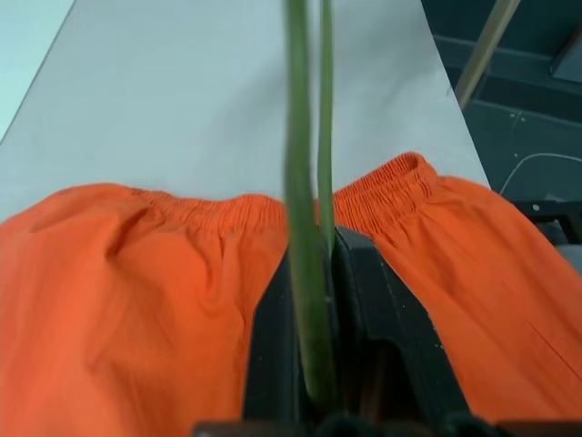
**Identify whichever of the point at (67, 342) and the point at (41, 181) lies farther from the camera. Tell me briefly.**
The point at (41, 181) is further away.

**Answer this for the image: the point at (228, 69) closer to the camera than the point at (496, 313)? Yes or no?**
No

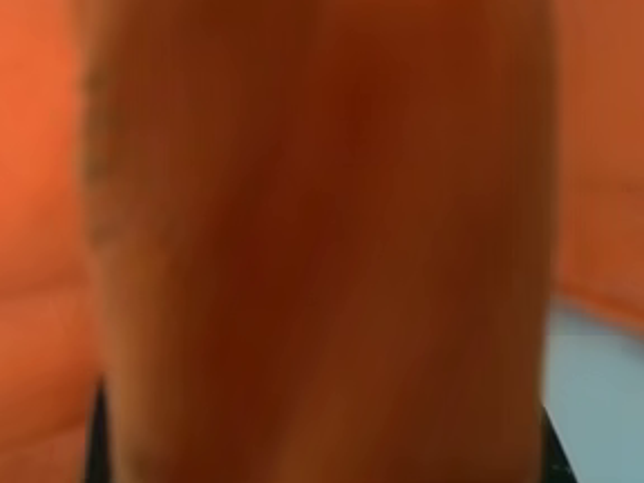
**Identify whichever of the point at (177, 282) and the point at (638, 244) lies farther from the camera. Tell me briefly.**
The point at (638, 244) is further away.

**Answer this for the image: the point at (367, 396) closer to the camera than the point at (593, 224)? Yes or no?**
Yes

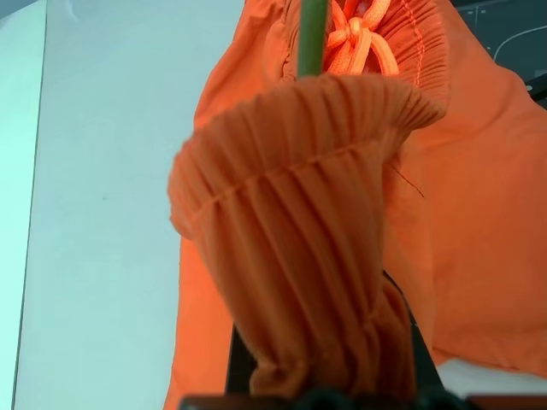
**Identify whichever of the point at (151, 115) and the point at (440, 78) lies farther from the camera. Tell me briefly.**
The point at (151, 115) is further away.

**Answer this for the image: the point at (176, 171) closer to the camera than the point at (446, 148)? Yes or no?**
Yes

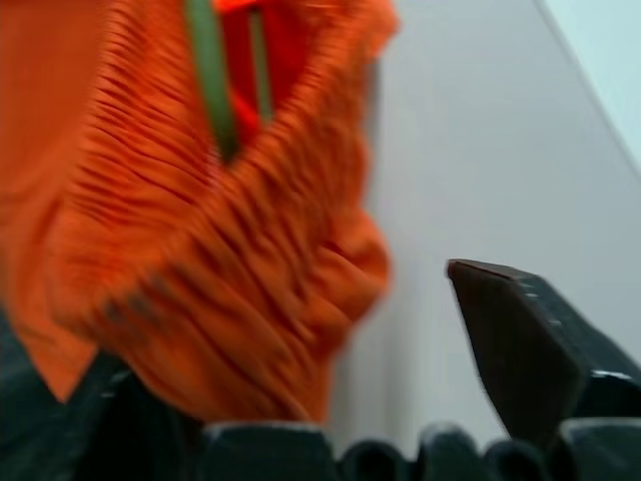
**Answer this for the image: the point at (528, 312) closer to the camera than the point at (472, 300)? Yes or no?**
Yes

